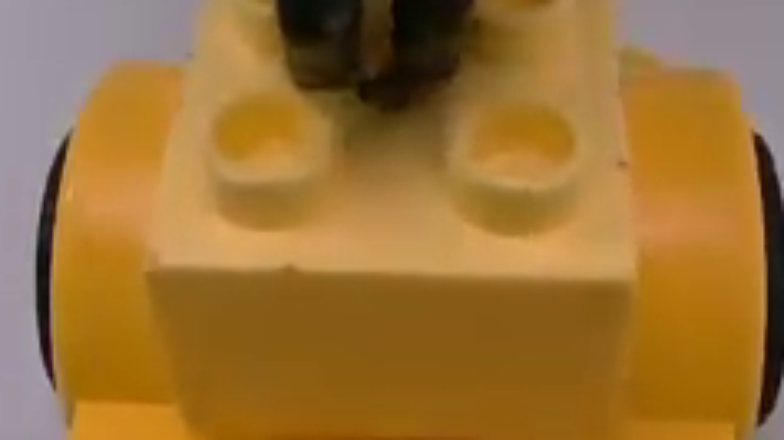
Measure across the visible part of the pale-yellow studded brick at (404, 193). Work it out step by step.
Real span ≈ 3.1 cm
Endpoints: (160, 193), (630, 193)
Apparent span = 630 − 160 = 470 px
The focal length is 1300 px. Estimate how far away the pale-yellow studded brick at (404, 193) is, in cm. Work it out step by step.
Depth = focal length × real span ÷ apparent span = 1300 × 3.1 ÷ 470 = 8.6 cm
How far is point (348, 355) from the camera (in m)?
0.087
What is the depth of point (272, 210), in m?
0.084
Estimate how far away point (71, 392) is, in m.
0.103
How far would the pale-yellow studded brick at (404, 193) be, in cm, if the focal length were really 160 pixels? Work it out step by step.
Depth = focal length × real span ÷ apparent span = 160 × 3.1 ÷ 470 = 1.1 cm
